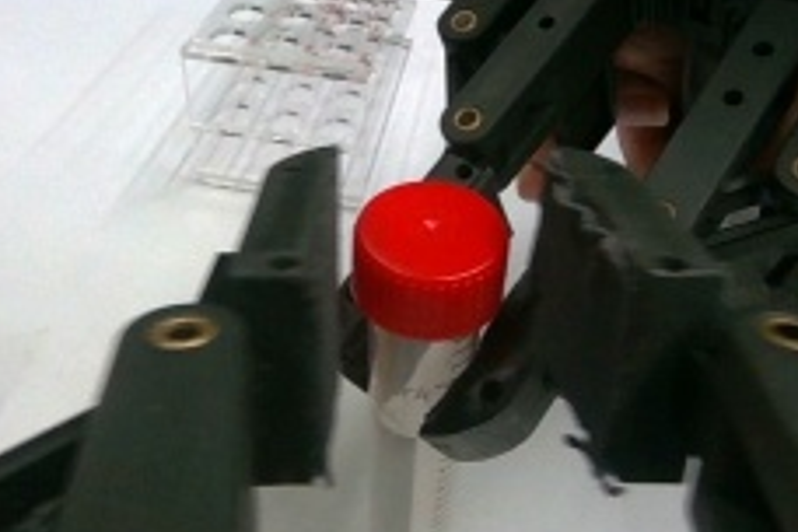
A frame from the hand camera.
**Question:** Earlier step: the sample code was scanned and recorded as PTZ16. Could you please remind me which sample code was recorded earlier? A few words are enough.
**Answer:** PTZ16

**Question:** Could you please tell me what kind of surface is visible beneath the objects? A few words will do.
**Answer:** A plain white surface

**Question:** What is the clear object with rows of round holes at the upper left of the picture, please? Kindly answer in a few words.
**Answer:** A clear plastic tube rack

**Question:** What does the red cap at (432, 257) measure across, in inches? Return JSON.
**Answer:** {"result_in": 0.8}

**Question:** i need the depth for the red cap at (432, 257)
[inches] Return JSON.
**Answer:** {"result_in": 4.0}

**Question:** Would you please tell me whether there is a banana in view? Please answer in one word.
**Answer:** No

